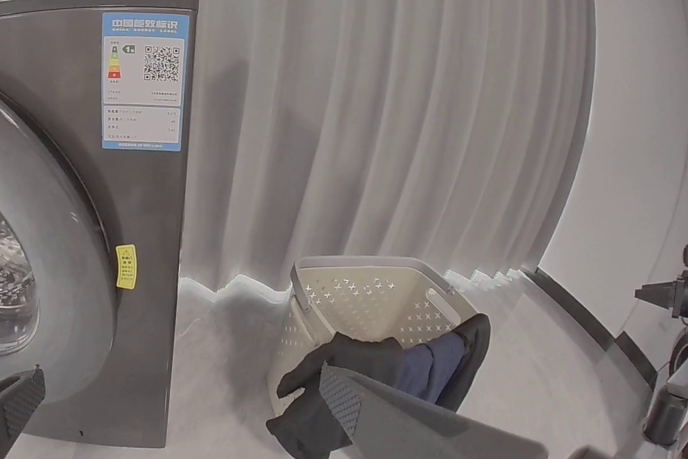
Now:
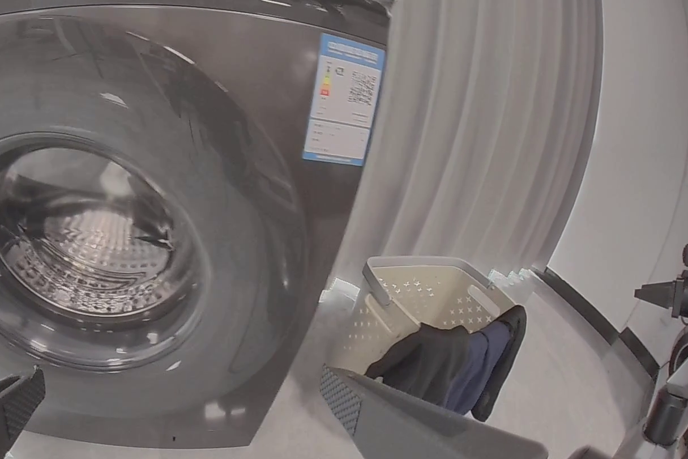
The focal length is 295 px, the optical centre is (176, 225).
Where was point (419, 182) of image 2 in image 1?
[383, 177]
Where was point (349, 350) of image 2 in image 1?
[282, 355]
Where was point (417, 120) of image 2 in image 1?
[373, 110]
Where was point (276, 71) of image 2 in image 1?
[59, 63]
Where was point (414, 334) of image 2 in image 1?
[327, 344]
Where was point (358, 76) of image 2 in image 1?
[153, 51]
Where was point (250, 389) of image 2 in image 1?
[133, 389]
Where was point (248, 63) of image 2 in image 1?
[32, 60]
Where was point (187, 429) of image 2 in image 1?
[90, 424]
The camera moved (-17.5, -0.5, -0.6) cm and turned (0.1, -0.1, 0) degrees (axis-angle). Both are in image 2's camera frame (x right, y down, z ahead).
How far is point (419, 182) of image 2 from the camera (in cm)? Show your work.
Match in image 1: (383, 177)
Lens distortion: too large to triangulate
Estimated depth: about 87.8 cm
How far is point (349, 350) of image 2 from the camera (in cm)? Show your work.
Match in image 1: (282, 355)
Lens distortion: too large to triangulate
Estimated depth: about 60.0 cm
